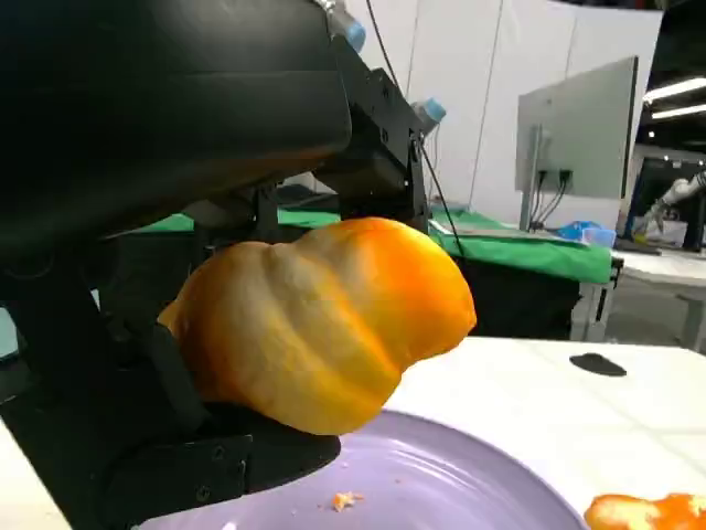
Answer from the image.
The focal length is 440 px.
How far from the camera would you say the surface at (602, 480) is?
About 0.275 meters
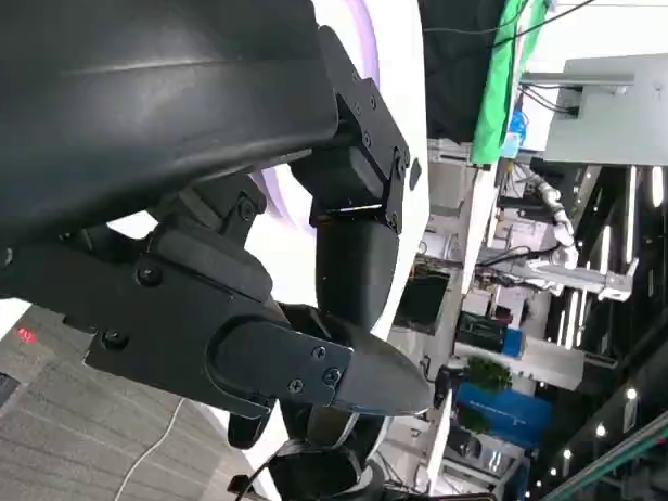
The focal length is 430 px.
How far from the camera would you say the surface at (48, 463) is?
About 1.094 meters
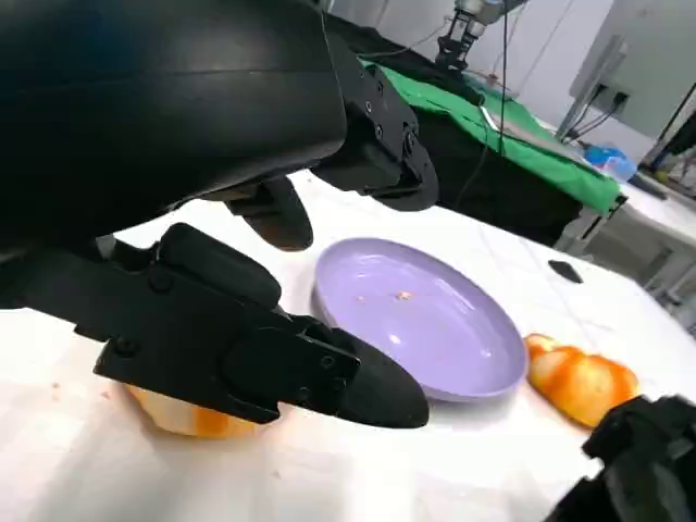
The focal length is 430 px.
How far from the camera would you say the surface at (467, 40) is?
About 1.263 meters
